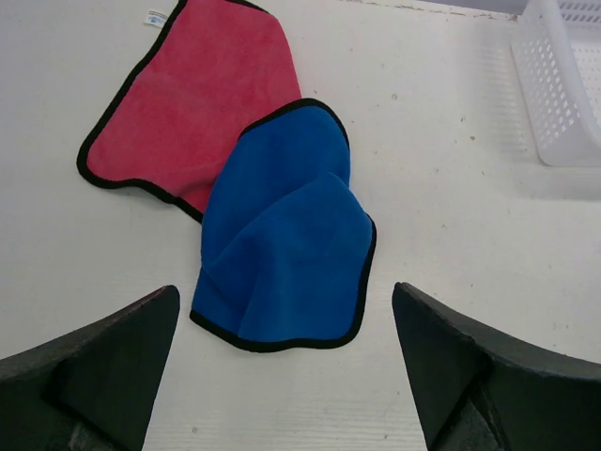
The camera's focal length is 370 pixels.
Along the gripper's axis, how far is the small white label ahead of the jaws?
39.3 centimeters

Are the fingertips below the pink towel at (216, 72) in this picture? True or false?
true

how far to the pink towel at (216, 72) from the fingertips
34.7 centimeters

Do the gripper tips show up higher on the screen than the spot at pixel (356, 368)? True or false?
true

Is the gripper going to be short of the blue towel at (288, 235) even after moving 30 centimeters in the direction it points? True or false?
false

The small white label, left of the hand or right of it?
left

